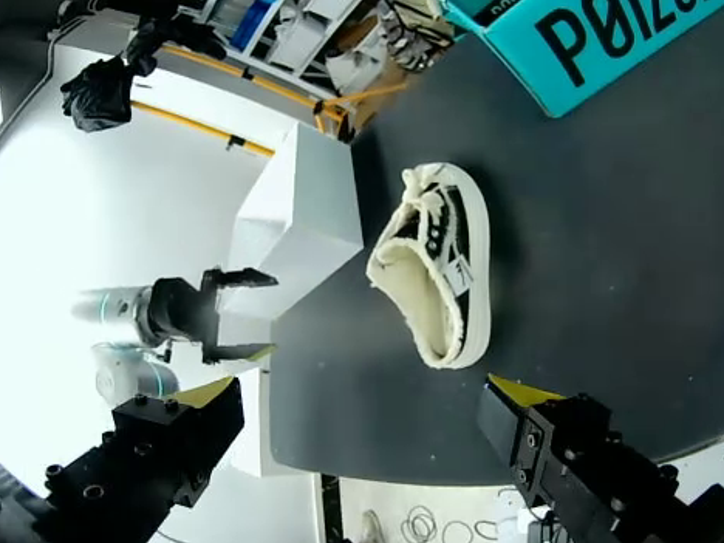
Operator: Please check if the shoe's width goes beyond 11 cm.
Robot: yes
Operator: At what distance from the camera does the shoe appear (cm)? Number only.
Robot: 31.7
